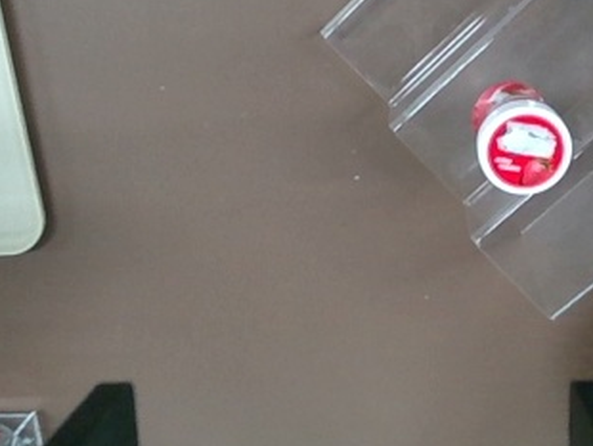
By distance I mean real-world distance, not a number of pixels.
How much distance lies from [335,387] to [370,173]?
0.199m

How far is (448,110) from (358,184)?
99 millimetres

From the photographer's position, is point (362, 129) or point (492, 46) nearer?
point (492, 46)

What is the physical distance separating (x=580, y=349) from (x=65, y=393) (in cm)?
45.9

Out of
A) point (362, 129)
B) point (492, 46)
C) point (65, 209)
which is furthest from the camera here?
point (65, 209)

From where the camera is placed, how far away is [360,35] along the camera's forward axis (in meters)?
0.562

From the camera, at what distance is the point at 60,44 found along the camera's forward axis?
1.987ft

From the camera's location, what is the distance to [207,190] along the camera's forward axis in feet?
2.076

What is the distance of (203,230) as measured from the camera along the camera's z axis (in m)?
0.648

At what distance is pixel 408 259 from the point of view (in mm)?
628

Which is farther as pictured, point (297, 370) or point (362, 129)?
point (297, 370)

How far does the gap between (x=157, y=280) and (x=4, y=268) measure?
0.128m

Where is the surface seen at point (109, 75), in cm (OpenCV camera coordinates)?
(-14.4, -11.6, 60.9)

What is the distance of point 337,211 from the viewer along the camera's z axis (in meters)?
0.622

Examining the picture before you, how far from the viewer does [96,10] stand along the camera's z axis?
59.0cm

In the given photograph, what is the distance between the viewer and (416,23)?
1.819 ft

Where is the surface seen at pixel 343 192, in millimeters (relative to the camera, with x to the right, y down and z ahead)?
(38, -25, 615)

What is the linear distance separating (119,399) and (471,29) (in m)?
0.467

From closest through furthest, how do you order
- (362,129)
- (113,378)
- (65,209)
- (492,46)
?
(492,46) < (362,129) < (65,209) < (113,378)

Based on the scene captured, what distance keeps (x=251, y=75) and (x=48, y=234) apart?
0.724 ft

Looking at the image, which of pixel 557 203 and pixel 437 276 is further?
pixel 437 276

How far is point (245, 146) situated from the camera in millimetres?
613

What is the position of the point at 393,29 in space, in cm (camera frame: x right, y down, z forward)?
(7.2, -14.5, 55.9)
